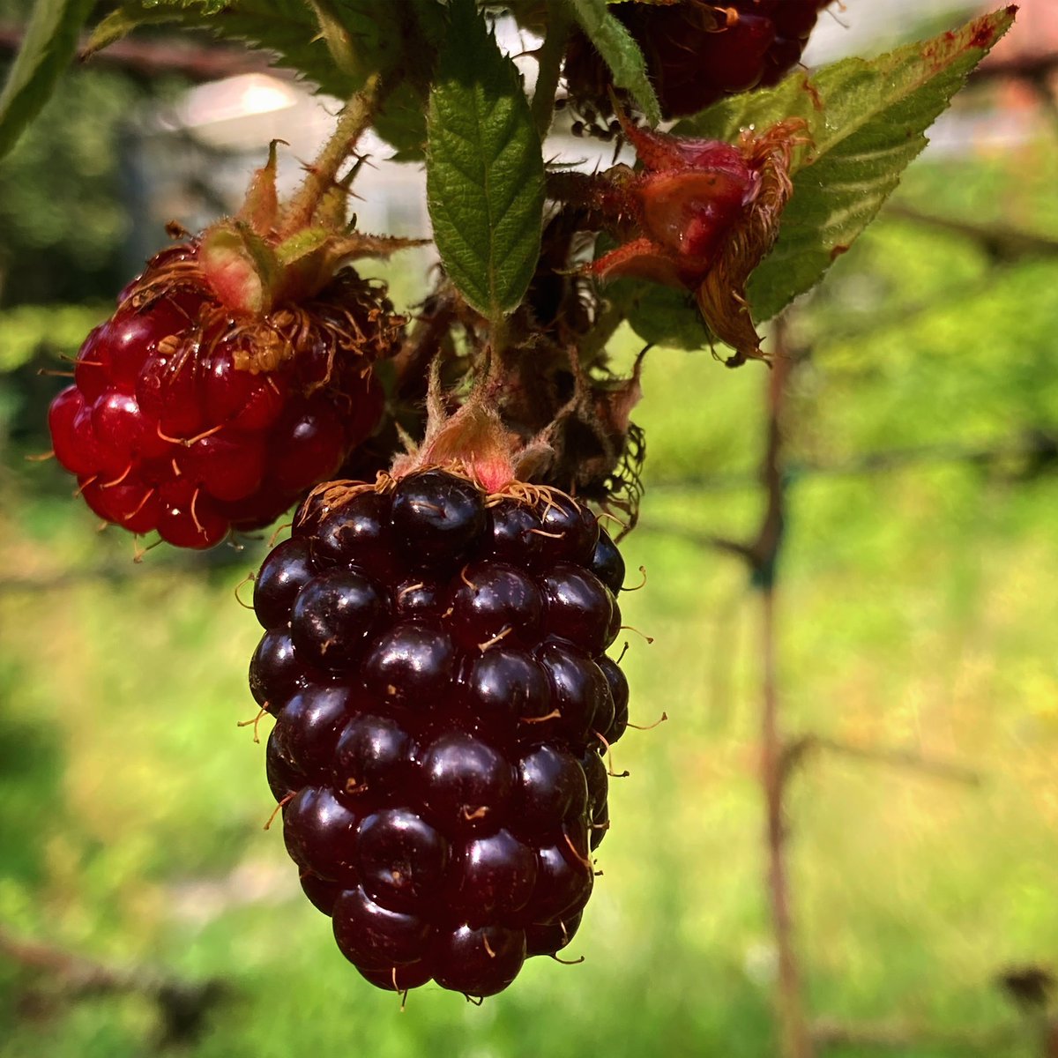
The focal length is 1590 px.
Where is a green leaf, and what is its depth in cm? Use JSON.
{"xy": [847, 144], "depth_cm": 10.0}
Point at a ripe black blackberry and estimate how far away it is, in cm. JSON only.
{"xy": [440, 718], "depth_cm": 9.9}
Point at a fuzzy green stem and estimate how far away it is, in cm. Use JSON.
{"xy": [332, 157], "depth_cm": 10.1}
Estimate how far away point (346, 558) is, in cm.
10.0
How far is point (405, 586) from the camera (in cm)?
10.0
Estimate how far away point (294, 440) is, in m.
0.104
